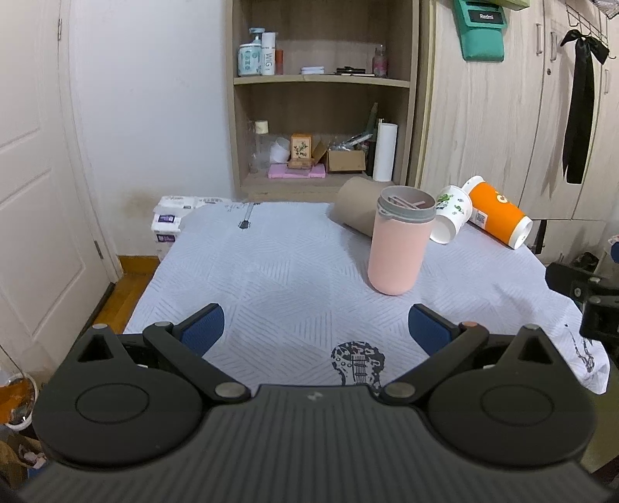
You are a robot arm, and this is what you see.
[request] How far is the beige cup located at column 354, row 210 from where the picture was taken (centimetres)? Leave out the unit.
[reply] 40
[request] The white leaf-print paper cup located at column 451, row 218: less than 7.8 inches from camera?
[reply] No.
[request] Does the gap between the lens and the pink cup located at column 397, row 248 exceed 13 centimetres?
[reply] Yes.
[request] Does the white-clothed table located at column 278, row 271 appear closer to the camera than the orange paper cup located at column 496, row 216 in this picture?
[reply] Yes.
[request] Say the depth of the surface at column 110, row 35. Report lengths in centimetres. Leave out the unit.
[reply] 75
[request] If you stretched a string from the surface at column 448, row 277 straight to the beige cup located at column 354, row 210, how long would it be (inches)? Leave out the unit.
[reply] 6
